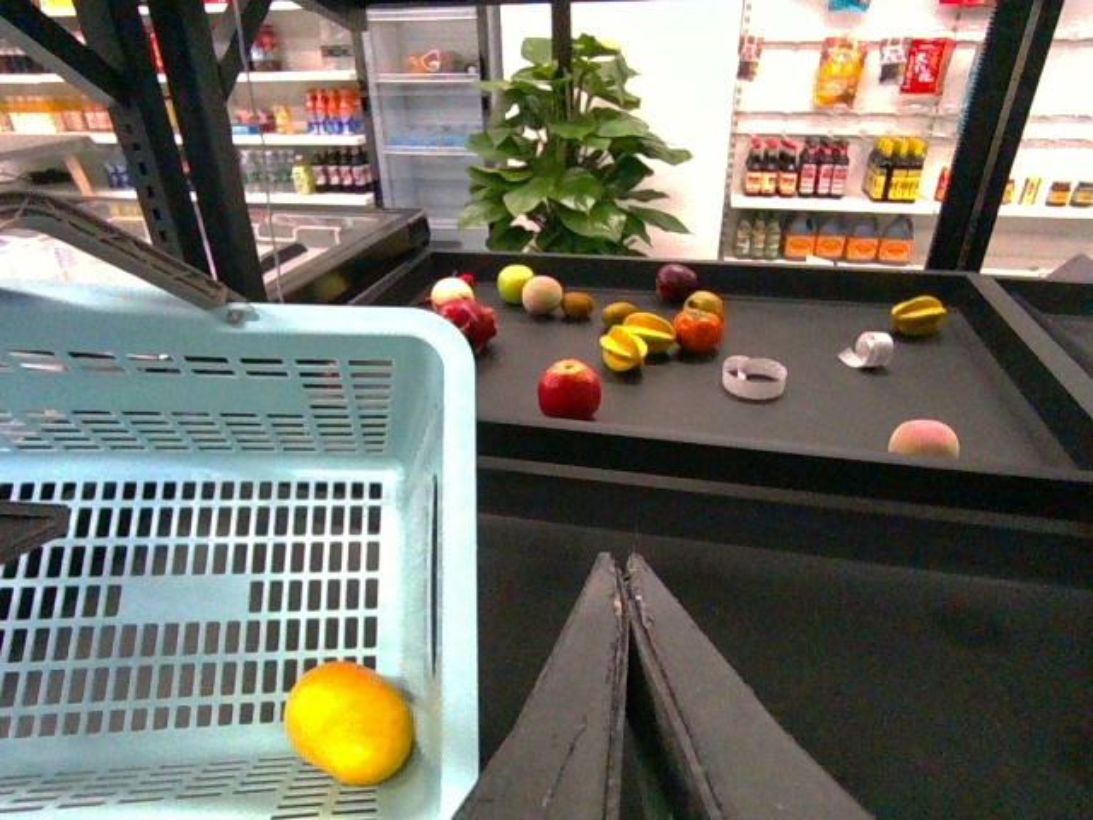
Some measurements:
the tape roll located at 752,378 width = 103 mm
closer to viewer the tape roll located at 752,378 vs the peach-coloured fruit located at 923,438 = the peach-coloured fruit
depth at the red apple located at 567,390 = 1031 mm
the peach-coloured fruit located at 923,438 to the tape roll located at 752,378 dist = 309 mm
